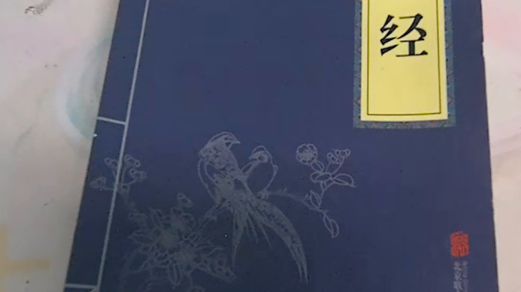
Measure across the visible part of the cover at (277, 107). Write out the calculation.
Real span ≈ 12.5 cm
Edges: (101, 104), (485, 111)
Span in pixels = sqrt((485 - 101)^2 + (111 - 104)^2) = 384 px
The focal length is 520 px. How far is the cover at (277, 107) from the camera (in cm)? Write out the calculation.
Depth = focal length * real span / span in pixels = 520 * 12.5 / 384 = 16.9 cm
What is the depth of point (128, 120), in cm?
16.4
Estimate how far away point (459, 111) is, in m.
0.17
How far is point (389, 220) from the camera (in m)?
0.17
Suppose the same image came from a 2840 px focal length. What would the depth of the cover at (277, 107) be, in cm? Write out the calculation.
Depth = focal length * real span / span in pixels = 2840 * 12.5 / 384 = 92.4 cm
